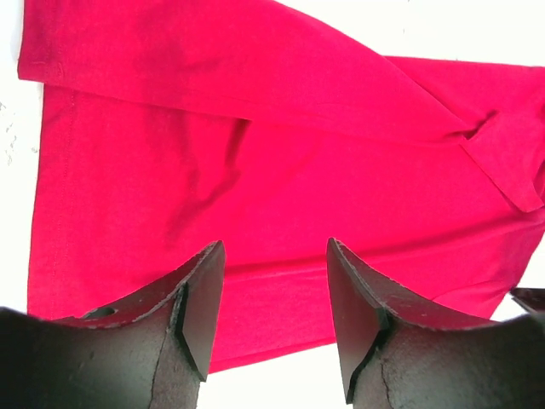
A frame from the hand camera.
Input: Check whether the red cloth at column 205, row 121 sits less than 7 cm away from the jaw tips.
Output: Nope
